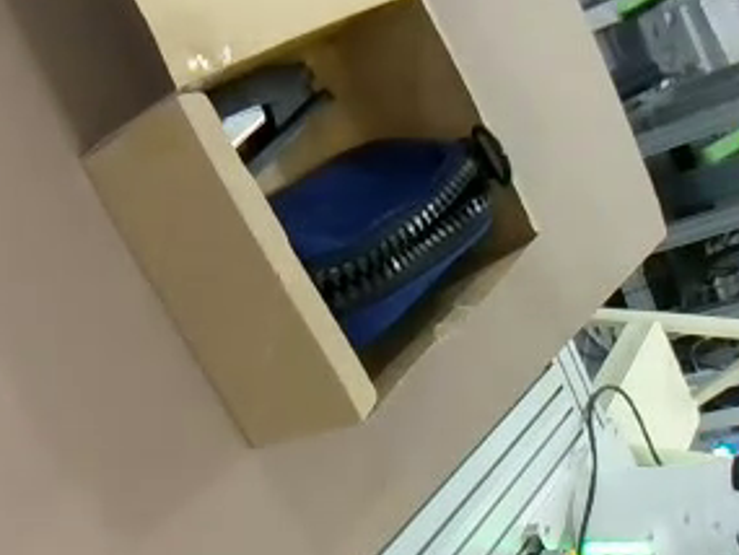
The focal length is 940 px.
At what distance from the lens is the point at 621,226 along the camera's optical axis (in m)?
0.935

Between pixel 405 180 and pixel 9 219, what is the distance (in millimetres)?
224

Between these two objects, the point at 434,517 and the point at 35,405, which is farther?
the point at 434,517

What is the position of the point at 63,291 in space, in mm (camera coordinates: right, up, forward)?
(-149, -4, 442)

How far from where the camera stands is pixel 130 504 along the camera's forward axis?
0.439 meters

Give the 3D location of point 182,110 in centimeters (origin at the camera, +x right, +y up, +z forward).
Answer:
(-8.4, 7.7, 41.6)

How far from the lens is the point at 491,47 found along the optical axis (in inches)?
32.22

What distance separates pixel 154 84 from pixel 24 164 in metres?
0.104

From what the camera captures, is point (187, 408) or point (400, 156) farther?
point (400, 156)

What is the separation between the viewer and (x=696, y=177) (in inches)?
109.18

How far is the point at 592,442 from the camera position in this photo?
3.373ft

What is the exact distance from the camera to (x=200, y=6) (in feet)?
1.436

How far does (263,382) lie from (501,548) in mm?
497

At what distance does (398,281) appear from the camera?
49.5 cm

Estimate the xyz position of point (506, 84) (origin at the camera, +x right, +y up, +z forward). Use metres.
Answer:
(0.120, 0.174, 0.824)

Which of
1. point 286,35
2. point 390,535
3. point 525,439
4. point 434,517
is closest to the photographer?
point 286,35

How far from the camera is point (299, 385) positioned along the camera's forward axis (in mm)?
457

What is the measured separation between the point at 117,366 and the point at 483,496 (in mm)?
509

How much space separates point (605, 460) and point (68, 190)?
0.774 m

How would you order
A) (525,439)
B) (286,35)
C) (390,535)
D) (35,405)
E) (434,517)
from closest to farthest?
(35,405)
(286,35)
(390,535)
(434,517)
(525,439)

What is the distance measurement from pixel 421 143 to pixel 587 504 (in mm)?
533

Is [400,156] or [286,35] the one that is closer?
[286,35]

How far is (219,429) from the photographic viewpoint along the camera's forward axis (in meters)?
0.492
